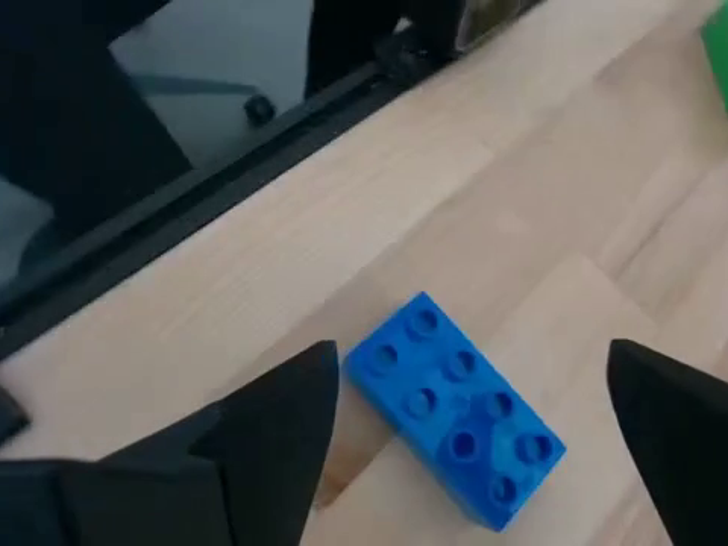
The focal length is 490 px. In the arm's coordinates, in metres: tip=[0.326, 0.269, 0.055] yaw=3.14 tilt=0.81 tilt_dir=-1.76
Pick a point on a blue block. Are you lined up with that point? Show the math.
Blue block: pixel (454, 410)
Spot straight below the gripper: (438, 390)
Error right in the image: about 0.005 m
Error up in the image: about -0.005 m
Image right, in the arm's axes = (cos(yaw), sin(yaw)) = (cos(3.14), sin(3.14)) = (-1.000, 0.002)
Image up, in the arm's axes = (-sin(yaw), cos(yaw)) = (-0.002, -1.000)
Move = error right * image right + error up * image up = 0.005 * (-1.000, 0.002) + (-0.005) * (-0.002, -1.000) = (-0.005, 0.005) m
Target = tip + move = (0.326, 0.269) + (-0.005, 0.005) = (0.321, 0.274) m
Distance to move = sqrt((-0.005)^2 + 0.005^2) = 0.007 m
Lined up (within 0.02 m)? 0.007 < 0.02, so yes
